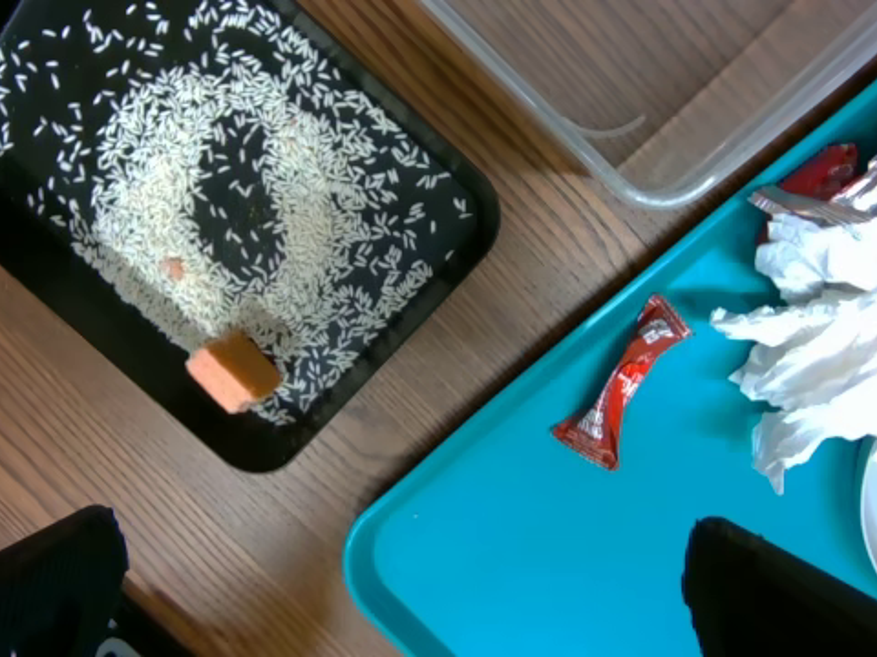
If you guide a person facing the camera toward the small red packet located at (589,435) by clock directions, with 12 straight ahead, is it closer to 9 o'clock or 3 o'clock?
9 o'clock
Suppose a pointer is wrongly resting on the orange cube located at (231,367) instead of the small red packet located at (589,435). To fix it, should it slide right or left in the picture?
right
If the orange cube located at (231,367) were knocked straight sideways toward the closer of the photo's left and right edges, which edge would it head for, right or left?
left
